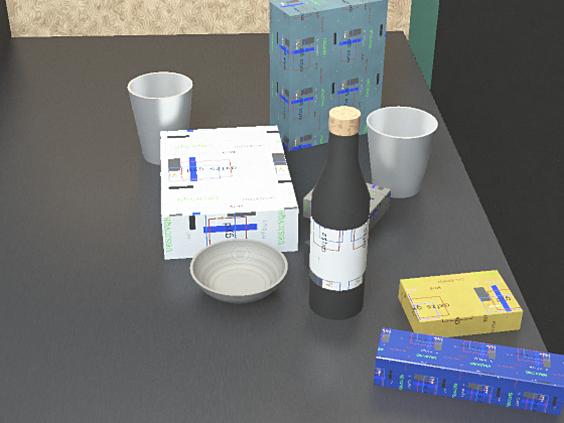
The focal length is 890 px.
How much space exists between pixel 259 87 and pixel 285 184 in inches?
16.70

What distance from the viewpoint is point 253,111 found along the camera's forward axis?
1.391 meters

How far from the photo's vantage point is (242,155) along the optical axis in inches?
45.02

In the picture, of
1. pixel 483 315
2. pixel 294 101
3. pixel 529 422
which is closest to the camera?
pixel 529 422

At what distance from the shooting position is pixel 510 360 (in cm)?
85.4

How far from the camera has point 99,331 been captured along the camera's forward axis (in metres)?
0.942

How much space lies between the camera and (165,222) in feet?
3.363

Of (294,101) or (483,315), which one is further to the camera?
(294,101)

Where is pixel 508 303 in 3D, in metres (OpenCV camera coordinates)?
(0.238, 0.097, 0.944)

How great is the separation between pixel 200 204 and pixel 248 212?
0.057m

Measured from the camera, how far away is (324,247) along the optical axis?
3.003ft

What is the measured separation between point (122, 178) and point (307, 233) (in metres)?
0.281

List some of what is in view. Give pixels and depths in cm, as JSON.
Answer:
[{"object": "cup", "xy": [400, 154], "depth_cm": 112.8}, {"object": "bottle", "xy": [339, 224], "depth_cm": 89.5}, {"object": "box", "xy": [324, 60], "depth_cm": 123.1}]

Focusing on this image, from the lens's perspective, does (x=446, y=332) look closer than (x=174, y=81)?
Yes

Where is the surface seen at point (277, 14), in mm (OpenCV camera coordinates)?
(-6, -265, 1205)

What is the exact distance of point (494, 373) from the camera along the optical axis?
2.752 feet

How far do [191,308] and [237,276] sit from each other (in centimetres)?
7.2

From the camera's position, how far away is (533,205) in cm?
278.0
